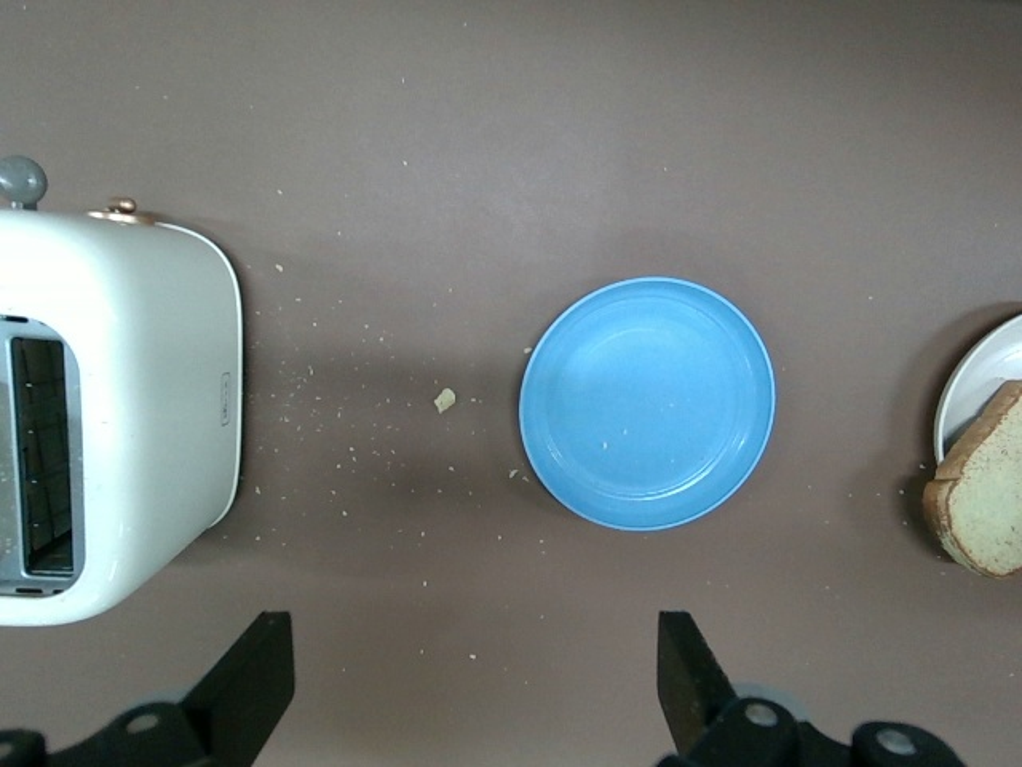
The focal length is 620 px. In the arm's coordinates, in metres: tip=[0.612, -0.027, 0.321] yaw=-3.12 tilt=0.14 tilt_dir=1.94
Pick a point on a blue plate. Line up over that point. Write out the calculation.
Blue plate: pixel (647, 403)
Going straight down, the gripper lands at: (483, 380)
Offset right in the picture ≈ 0.129 m
Offset up in the picture ≈ -0.021 m
Picture right, in the arm's axes = (cos(yaw), sin(yaw)) = (cos(-3.12), sin(-3.12)) = (-1.000, -0.022)
Picture up, in the arm's axes = (-sin(yaw), cos(yaw)) = (0.022, -1.000)
Move = offset right * picture right + offset up * picture up = 0.129 * (-1.000, -0.022) + (-0.021) * (0.022, -1.000) = (-0.129, 0.018) m
Goal = tip + move = (0.612, -0.027) + (-0.129, 0.018) = (0.483, -0.009) m
Distance to move = sqrt((-0.129)^2 + 0.018^2) = 0.130 m
Lined up before moving (within 0.02 m)? 0.130 >= 0.02, so no
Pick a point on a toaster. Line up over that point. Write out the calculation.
Toaster: pixel (118, 299)
Going straight down, the gripper lands at: (483, 380)
Offset right in the picture ≈ -0.180 m
Offset up in the picture ≈ 0.079 m
Picture right, in the arm's axes = (cos(yaw), sin(yaw)) = (cos(-3.12), sin(-3.12)) = (-1.000, -0.022)
Picture up, in the arm's axes = (-sin(yaw), cos(yaw)) = (0.022, -1.000)
Move = offset right * picture right + offset up * picture up = -0.180 * (-1.000, -0.022) + 0.079 * (0.022, -1.000) = (0.182, -0.075) m
Goal = tip + move = (0.612, -0.027) + (0.182, -0.075) = (0.794, -0.102) m
Distance to move = sqrt(0.182^2 + (-0.075)^2) = 0.197 m
Lined up before moving (within 0.02 m)? 0.197 >= 0.02, so no
